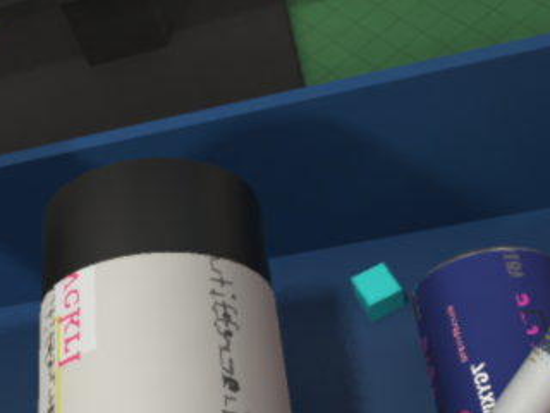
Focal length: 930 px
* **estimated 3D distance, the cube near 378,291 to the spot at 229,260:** 0.155 metres.
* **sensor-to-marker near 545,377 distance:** 0.353 metres.
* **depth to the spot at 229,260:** 0.327 metres.
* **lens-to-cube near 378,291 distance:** 0.466 metres.
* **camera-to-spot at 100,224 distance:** 0.325 metres.
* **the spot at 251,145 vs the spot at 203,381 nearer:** The spot at 203,381.
